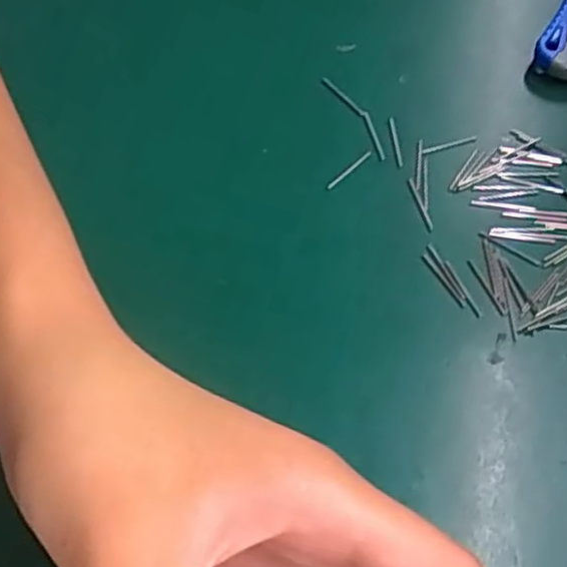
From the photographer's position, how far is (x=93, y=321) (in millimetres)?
184

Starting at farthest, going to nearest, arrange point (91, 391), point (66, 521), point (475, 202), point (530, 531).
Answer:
point (475, 202)
point (530, 531)
point (91, 391)
point (66, 521)

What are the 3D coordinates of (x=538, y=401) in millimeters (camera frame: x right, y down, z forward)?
(83, 39, 243)

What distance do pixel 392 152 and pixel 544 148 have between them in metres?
0.060

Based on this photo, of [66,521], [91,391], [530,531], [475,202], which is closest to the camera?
[66,521]

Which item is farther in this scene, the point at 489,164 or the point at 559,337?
the point at 489,164

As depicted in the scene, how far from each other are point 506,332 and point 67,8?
0.602 meters

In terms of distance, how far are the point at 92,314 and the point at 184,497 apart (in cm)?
5.6

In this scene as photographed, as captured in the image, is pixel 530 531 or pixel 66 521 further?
pixel 530 531

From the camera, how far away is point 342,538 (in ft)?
0.507

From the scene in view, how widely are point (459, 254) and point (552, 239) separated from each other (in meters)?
0.036

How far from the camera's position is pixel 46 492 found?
146 mm

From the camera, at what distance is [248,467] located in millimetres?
157

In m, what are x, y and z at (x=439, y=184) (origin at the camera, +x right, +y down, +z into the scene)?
(0.059, -0.037, 0.287)

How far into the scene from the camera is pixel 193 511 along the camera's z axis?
0.151 m

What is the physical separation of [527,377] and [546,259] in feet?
0.157

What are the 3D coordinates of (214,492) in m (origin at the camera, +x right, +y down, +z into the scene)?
(-0.014, 0.043, 0.154)

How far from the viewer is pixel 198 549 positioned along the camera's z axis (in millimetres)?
149

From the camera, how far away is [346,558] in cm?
15.8

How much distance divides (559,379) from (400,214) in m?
0.081

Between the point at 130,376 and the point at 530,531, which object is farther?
the point at 530,531

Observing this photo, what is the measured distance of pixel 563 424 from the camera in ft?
0.785

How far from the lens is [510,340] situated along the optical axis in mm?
254
